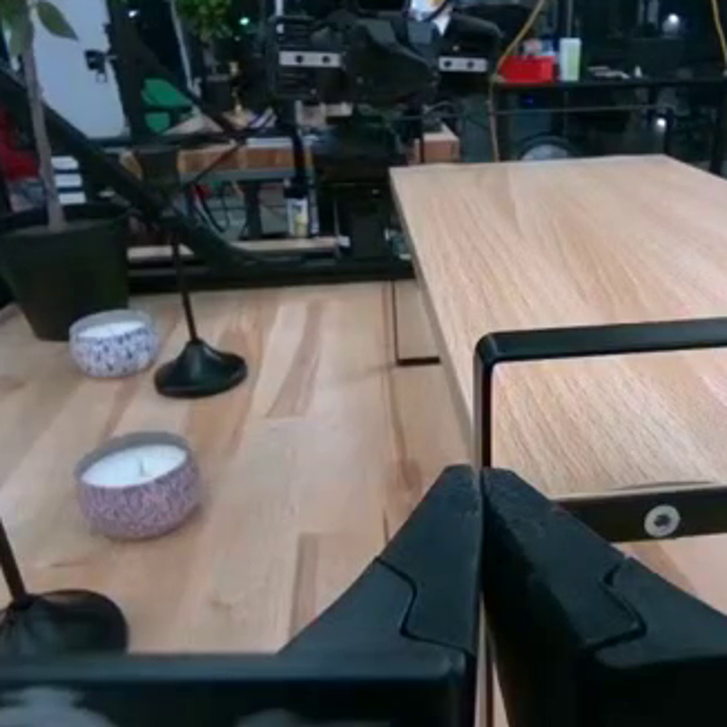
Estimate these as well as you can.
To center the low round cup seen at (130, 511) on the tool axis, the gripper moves 15.7 centimeters left and 13.2 centimeters down.
